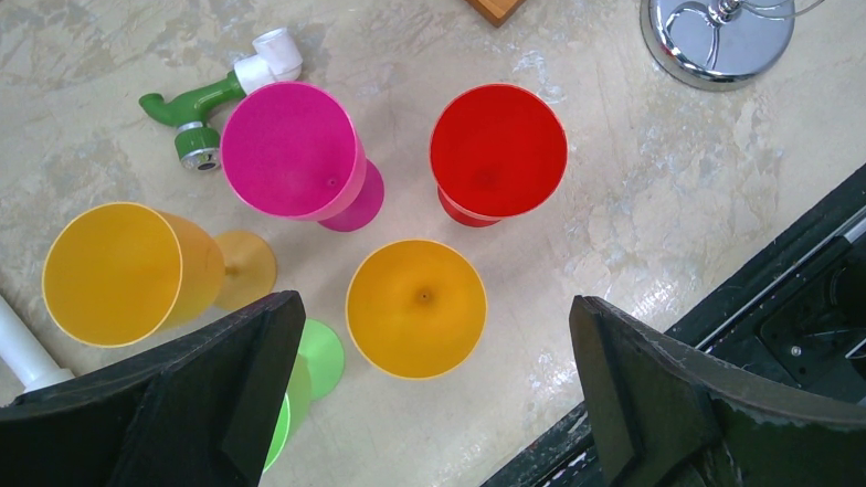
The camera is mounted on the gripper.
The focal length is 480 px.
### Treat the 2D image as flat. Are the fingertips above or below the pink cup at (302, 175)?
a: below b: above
a

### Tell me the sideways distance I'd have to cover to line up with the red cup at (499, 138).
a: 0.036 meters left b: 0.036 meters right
b

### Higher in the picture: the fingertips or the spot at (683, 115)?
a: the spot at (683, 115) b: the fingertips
a

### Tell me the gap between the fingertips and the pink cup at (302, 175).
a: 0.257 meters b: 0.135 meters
a

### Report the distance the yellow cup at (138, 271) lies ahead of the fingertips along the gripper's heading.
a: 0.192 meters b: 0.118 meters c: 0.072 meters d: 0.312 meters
b

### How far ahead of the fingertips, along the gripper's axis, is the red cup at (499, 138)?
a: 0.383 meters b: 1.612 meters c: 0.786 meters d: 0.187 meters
d

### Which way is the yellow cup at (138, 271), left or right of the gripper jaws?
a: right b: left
b

